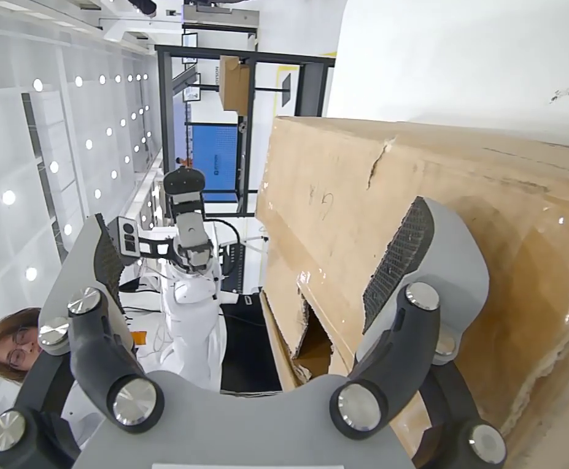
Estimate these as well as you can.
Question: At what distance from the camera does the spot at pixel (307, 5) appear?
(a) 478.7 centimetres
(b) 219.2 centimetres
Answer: b

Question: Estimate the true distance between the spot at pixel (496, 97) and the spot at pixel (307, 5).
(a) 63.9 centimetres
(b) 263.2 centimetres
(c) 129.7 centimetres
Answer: b

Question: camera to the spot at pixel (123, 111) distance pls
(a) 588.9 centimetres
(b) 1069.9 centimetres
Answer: a

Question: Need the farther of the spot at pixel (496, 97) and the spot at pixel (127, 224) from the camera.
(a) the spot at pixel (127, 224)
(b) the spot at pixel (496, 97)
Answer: a

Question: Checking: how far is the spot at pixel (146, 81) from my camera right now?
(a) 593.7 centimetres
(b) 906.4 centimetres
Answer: a

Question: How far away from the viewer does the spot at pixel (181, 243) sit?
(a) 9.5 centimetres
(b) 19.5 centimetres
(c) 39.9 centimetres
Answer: c

